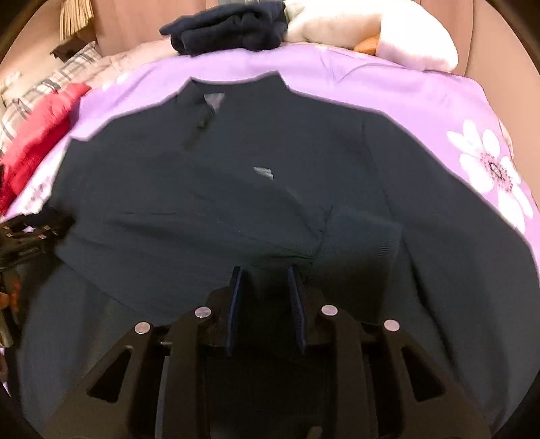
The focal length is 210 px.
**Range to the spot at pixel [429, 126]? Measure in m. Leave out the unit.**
0.240

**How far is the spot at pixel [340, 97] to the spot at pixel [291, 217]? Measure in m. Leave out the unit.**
0.266

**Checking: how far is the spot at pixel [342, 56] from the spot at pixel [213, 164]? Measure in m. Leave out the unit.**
0.348

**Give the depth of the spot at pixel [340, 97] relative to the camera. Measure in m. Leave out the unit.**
0.281

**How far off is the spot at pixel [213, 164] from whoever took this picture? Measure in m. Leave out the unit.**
0.176

